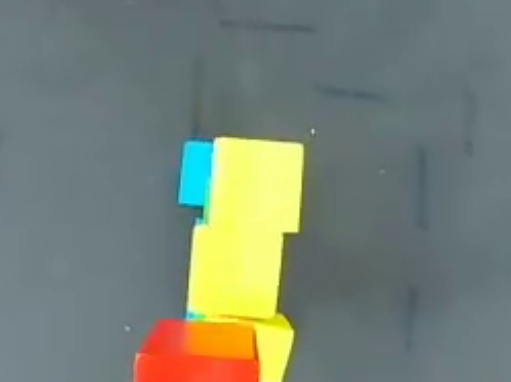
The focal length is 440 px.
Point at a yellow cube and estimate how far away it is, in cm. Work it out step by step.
Pixel: (253, 171)
Endpoints: (212, 181), (300, 188)
Size in the image = sqrt((300 - 212)**2 + (188 - 181)**2) = 88 px
Actual size ~ 2.9 cm
Distance = focal length * actual size / size in the image = 440 * 2.9 / 88 = 14.5 cm
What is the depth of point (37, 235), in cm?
23.8
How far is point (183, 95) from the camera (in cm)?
22.8
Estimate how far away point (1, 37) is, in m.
0.23
